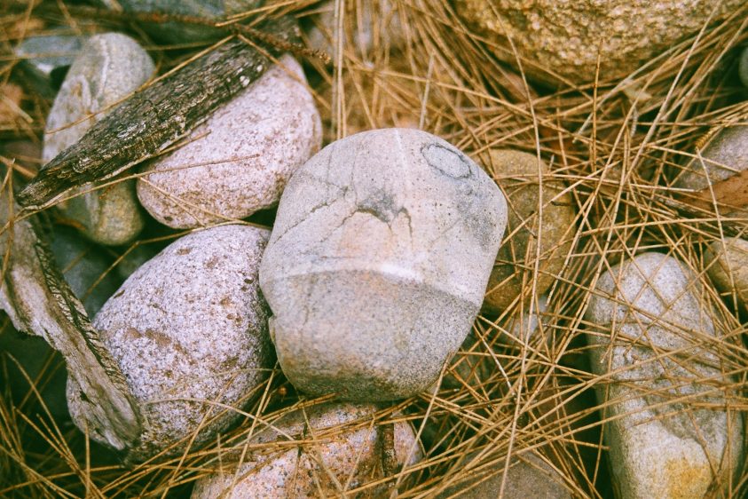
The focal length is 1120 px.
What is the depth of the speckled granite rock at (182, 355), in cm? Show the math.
Edges: (194, 231), (194, 449)
Physical size: about 9.3 cm
Apparent size = 449 - 231 = 218 px
Distance = focal length * physical size / apparent size = 1120 * 9.3 / 218 = 47.8 cm
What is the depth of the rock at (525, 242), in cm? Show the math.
Edges: (517, 149), (524, 309)
Physical size: about 7.3 cm
Apparent size = sqrt((524 - 517)^2 + (309 - 149)^2) = 160 px
Distance = focal length * physical size / apparent size = 1120 * 7.3 / 160 = 51.1 cm
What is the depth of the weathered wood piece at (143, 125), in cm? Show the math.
Edges: (22, 207), (296, 25)
Physical size: about 14.7 cm
Apparent size = sqrt((296 - 22)^2 + (207 - 25)^2) = 329 px
Distance = focal length * physical size / apparent size = 1120 * 14.7 / 329 = 50.0 cm
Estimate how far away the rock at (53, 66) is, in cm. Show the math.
Edges: (69, 30), (35, 90)
Physical size: about 3.4 cm
Apparent size = sqrt((69 - 35)^2 + (90 - 30)^2) = 69 px
Distance = focal length * physical size / apparent size = 1120 * 3.4 / 69 = 55.2 cm
